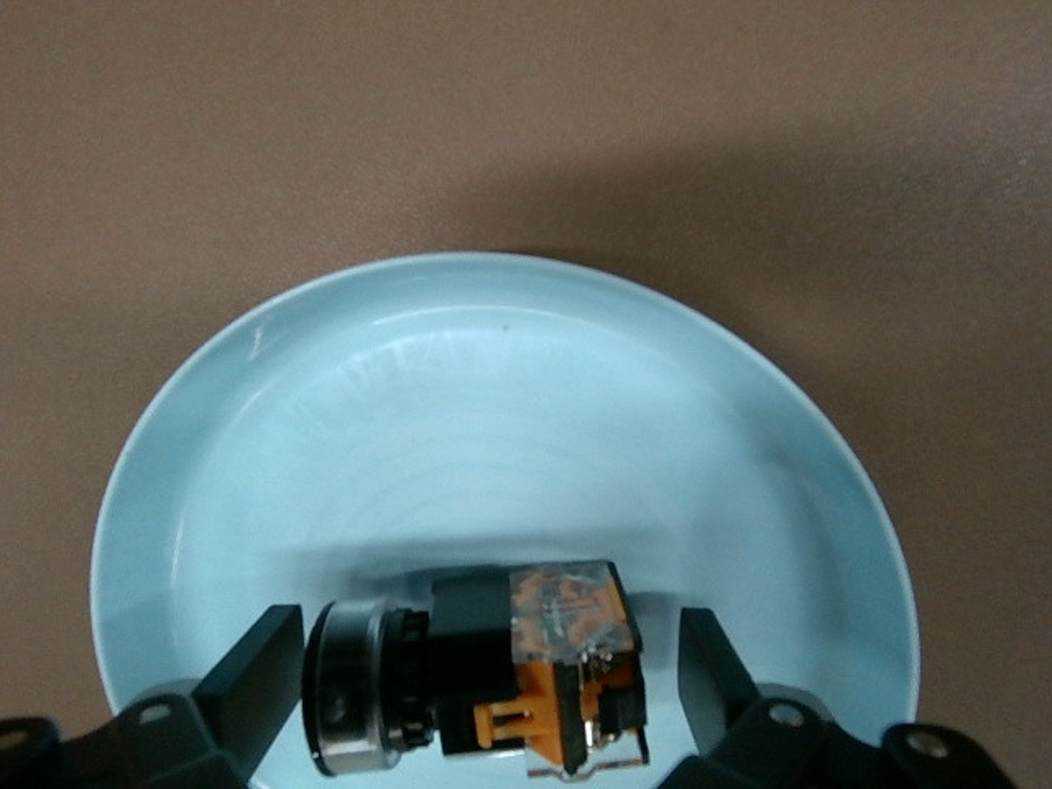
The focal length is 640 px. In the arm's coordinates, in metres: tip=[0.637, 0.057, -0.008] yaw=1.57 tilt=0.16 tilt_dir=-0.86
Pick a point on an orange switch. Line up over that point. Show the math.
Orange switch: pixel (495, 671)
Going straight down, the gripper lands at: (491, 642)
Gap right in the image ~ 0.009 m
Gap up in the image ~ 0.018 m (as if seen from straight overhead; perspective puts the point's pixel below the landing spot)
Image right, in the arm's axes = (cos(yaw), sin(yaw)) = (cos(1.57), sin(1.57)) = (0.001, 1.000)
Image up, in the arm's axes = (-sin(yaw), cos(yaw)) = (-1.000, 0.001)
Move = gap right * image right + gap up * image up = 0.009 * (0.001, 1.000) + 0.018 * (-1.000, 0.001) = (-0.018, 0.009) m
New position = tip + move = (0.637, 0.057) + (-0.018, 0.009) = (0.619, 0.066) m
Distance to move = sqrt((-0.018)**2 + 0.009**2) = 0.02012 m
Already lined up (within 0.02 m)? 0.02012 >= 0.02, so no
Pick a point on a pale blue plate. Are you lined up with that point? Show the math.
Pale blue plate: pixel (495, 378)
Going straight down, the gripper lands at: (491, 642)
Gap right in the image ~ 0.006 m
Gap up in the image ~ 0.071 m
Image right, in the arm's axes = (cos(yaw), sin(yaw)) = (cos(1.57), sin(1.57)) = (0.001, 1.000)
Image up, in the arm's axes = (-sin(yaw), cos(yaw)) = (-1.000, 0.001)
Move = gap right * image right + gap up * image up = 0.006 * (0.001, 1.000) + 0.071 * (-1.000, 0.001) = (-0.071, 0.006) m
New position = tip + move = (0.637, 0.057) + (-0.071, 0.006) = (0.566, 0.063) m
Distance to move = sqrt((-0.071)**2 + 0.006**2) = 0.071 m
Lined up (within 0.02 m)? 0.071 >= 0.02, so no
